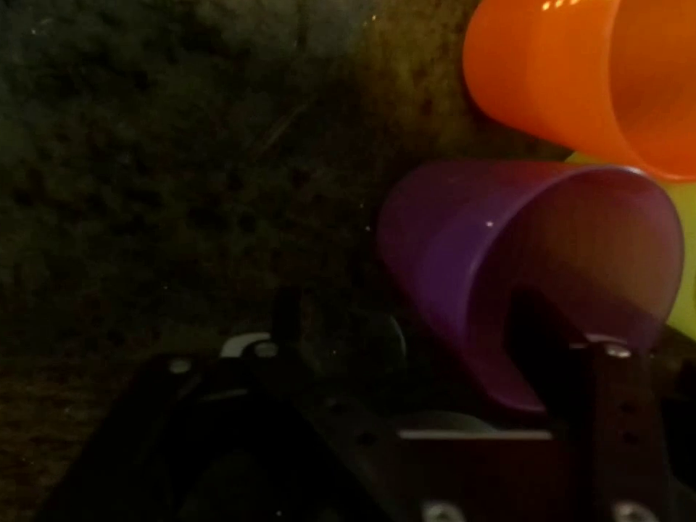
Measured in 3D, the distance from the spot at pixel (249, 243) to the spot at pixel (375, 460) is 14 centimetres.
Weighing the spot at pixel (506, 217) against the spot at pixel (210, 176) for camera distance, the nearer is the spot at pixel (506, 217).
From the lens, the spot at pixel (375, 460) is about 8 centimetres away.
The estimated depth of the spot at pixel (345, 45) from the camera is 20 centimetres.
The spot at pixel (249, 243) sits 21 centimetres from the camera.
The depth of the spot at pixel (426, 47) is 21 centimetres.
